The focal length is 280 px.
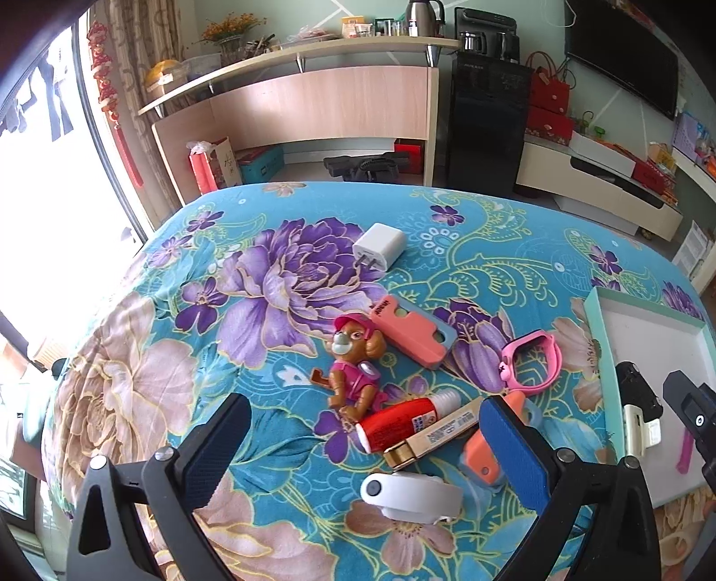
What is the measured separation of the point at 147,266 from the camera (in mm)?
306

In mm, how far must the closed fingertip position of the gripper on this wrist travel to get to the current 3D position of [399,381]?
81

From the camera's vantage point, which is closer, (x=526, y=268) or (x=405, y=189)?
(x=526, y=268)

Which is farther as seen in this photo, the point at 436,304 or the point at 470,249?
the point at 470,249

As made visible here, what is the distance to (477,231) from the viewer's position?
0.302 meters

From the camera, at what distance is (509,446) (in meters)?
0.080

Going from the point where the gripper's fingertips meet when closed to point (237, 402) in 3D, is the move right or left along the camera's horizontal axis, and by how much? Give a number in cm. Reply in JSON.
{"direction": "left", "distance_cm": 5.1}

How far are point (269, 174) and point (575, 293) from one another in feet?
5.266

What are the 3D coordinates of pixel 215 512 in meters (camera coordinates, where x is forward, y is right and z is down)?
(0.139, -0.107, 0.142)

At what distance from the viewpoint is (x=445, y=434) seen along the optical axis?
159 millimetres

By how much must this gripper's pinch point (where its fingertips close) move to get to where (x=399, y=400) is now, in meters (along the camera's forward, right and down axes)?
(0.064, 0.027, 0.028)

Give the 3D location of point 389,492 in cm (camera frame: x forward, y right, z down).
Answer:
(12.1, 1.4, 9.2)

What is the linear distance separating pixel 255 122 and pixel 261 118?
45mm

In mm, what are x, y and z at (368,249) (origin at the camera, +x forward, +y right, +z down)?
(268, 5, -66)

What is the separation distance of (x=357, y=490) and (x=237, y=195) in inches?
18.13

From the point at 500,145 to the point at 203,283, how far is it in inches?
48.28

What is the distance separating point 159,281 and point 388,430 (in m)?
0.327

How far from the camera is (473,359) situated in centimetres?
21.3

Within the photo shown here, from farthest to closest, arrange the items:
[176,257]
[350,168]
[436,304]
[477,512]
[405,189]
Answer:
1. [350,168]
2. [405,189]
3. [176,257]
4. [436,304]
5. [477,512]

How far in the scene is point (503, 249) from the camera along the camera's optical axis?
28.5 centimetres

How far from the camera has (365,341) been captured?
19.4 centimetres

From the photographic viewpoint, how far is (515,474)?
0.234ft

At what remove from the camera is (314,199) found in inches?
14.60

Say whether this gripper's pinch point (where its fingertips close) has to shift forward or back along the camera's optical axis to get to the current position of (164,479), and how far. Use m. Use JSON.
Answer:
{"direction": "back", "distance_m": 0.079}

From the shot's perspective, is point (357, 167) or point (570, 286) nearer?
point (570, 286)

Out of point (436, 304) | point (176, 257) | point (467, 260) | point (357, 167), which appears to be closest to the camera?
point (436, 304)

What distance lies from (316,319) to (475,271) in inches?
6.69
